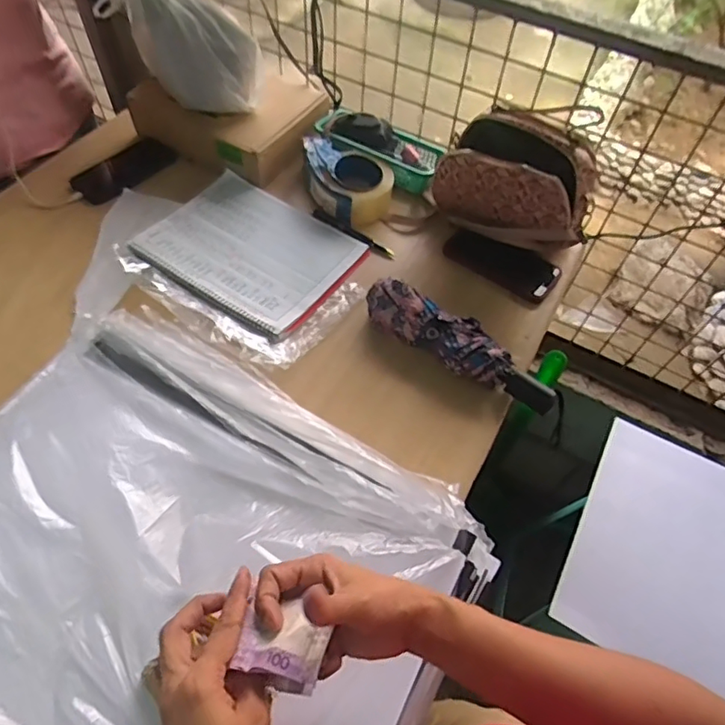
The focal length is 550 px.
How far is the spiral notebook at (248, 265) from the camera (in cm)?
81.0
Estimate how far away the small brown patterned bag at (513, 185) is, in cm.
79.7
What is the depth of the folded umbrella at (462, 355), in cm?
68.5
